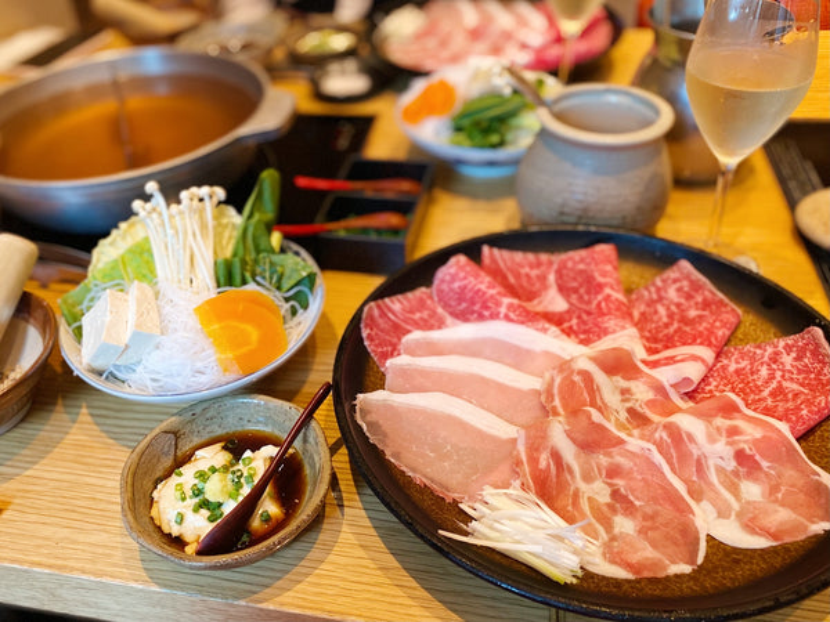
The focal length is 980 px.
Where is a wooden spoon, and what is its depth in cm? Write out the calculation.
Location: (251, 501)
Edges: (209, 554), (331, 383)
Size in the image = √((331 - 209)² + (554 - 383)²) = 210 px
True size ≈ 11.4 cm
Distance = focal length · true size / size in the image = 980 · 11.4 / 210 = 53.2 cm
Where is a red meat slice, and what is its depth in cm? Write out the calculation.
Location: (613, 495)
Edges: (530, 426), (696, 566)
Size in the image = √((696 - 530)² + (566 - 426)²) = 217 px
True size ≈ 11.7 cm
Distance = focal length · true size / size in the image = 980 · 11.7 / 217 = 52.8 cm
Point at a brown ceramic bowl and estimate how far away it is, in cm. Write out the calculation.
Location: (195, 436)
Edges: (123, 499), (325, 441)
Size in the image = √((325 - 123)² + (499 - 441)²) = 210 px
True size ≈ 12.2 cm
Distance = focal length · true size / size in the image = 980 · 12.2 / 210 = 56.9 cm
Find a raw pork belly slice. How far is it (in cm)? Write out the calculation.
Location: (494, 344)
Edges: (404, 337), (584, 351)
Size in the image = √((584 - 404)² + (351 - 337)²) = 181 px
True size ≈ 11.3 cm
Distance = focal length · true size / size in the image = 980 · 11.3 / 181 = 61.2 cm
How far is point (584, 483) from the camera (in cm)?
53.4
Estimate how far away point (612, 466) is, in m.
0.537
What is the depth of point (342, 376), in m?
0.592
